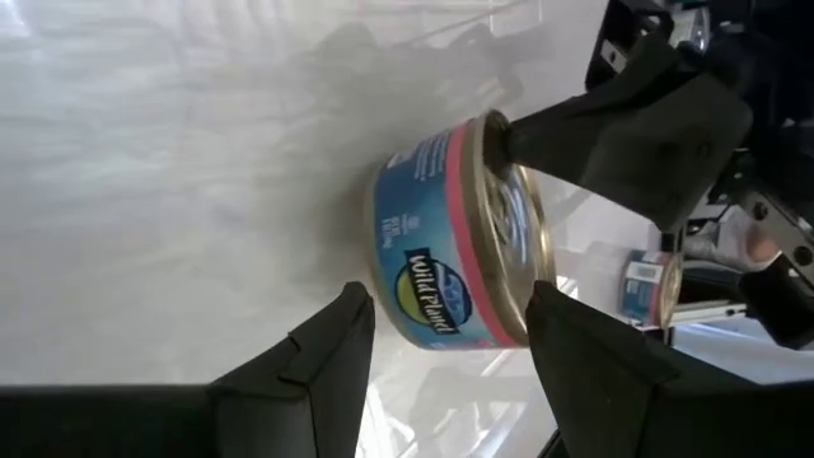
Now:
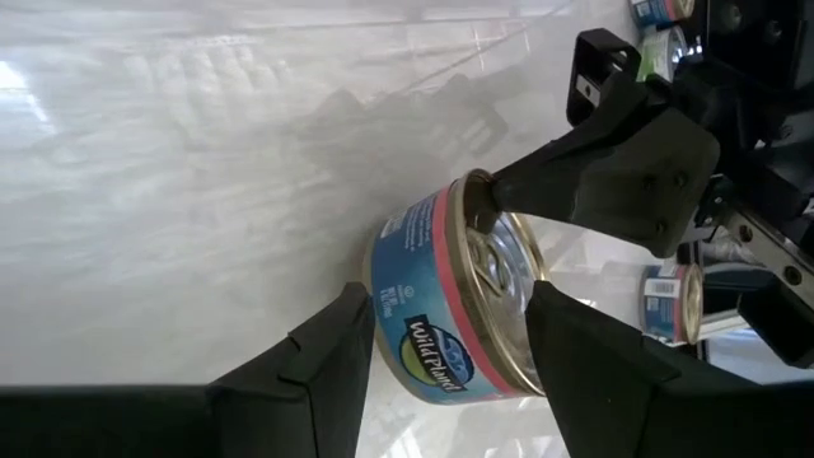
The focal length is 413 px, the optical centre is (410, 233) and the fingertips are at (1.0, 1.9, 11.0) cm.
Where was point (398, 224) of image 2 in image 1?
[408, 155]
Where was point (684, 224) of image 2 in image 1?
[696, 199]
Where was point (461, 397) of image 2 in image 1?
[451, 341]
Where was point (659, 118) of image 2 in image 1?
[689, 84]
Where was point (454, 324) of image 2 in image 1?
[458, 260]
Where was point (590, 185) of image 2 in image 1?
[607, 147]
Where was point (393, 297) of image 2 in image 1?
[396, 226]
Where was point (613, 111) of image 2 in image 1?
[640, 73]
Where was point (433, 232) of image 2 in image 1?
[447, 163]
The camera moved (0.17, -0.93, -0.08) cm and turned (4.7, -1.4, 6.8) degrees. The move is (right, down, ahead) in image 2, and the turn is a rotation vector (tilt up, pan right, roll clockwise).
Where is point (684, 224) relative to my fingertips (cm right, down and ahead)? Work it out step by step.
In image 1: (696, 199)
Lens distortion: small
Without the rotation = (696, 199) rotated by (-4.7, 1.4, -6.8) degrees = (705, 198)
Disparity in y = 198 - 224 = -26 px
Pixels from centre = 198 - 233 = -35 px
Depth = (focal length * move down - pixels from centre * move ahead) / disparity = (413 * (-0.93) - (-35) * (-0.08)) / (-26) = (-384.09 - 2.8) / (-26) = -386.89 / (-26) = 14.9 cm
Right of the camera = (x - centre x) * depth / focal length = (684 - 410) * 14.9 / 413 = 9.9 cm
Down from the camera = (y - centre y) * depth / focal length = (224 - 233) * 14.9 / 413 = -0.3 cm
From the fingertips = (right, down, depth) - fingertips = (9.9, -0.3, 14.9) - (1.0, 1.9, 11.0) = (8.9, -2.2, 3.9) cm
Would the fingertips close on that exact spot? no
